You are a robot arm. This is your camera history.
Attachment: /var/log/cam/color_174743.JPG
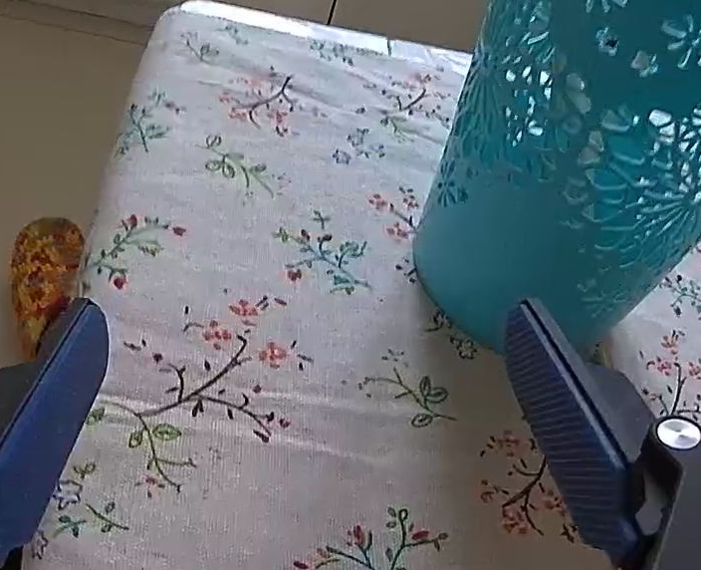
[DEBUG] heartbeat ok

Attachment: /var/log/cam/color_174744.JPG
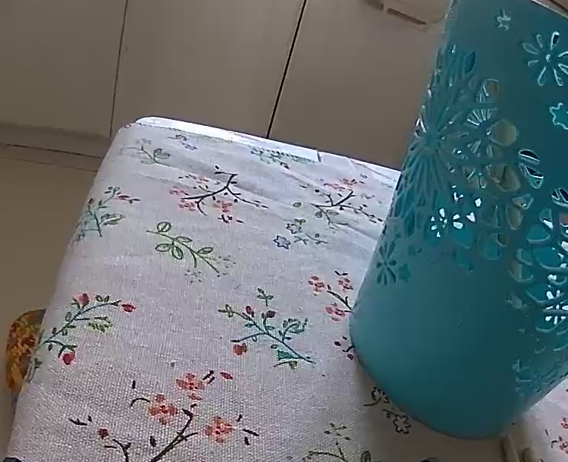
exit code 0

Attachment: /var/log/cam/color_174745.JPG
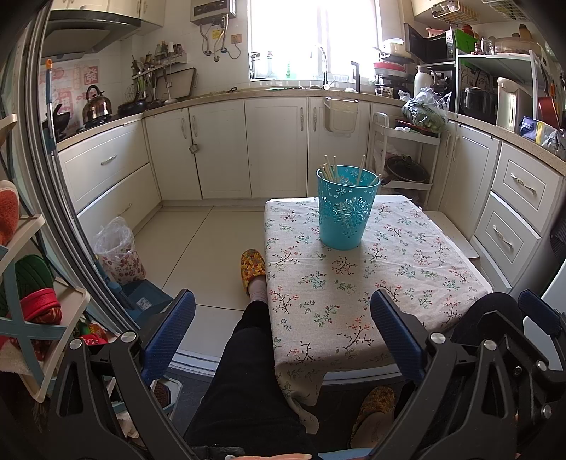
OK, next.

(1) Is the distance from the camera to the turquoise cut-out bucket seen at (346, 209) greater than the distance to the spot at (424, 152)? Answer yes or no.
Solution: no
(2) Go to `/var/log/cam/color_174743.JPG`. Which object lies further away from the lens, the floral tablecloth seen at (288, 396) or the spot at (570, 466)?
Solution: the floral tablecloth seen at (288, 396)
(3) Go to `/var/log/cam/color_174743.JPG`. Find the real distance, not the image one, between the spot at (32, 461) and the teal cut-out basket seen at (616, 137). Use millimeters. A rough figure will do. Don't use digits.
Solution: one hundred sixty-six millimetres
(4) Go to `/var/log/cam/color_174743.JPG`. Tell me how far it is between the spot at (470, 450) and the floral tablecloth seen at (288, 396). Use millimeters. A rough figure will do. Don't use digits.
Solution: sixty-seven millimetres
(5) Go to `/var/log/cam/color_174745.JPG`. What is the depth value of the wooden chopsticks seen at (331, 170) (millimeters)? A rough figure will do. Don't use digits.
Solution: four hundred seventy-four millimetres
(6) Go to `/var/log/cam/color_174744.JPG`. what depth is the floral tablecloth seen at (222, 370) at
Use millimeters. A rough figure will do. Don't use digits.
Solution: one hundred seventy millimetres
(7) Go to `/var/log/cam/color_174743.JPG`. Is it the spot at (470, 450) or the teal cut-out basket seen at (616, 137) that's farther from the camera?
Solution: the spot at (470, 450)
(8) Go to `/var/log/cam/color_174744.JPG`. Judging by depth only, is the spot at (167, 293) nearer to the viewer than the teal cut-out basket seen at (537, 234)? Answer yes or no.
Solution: no
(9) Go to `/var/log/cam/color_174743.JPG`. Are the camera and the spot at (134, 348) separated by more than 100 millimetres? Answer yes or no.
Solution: yes
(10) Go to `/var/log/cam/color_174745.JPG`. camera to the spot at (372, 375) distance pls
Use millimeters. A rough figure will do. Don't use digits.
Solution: five hundred seventy millimetres
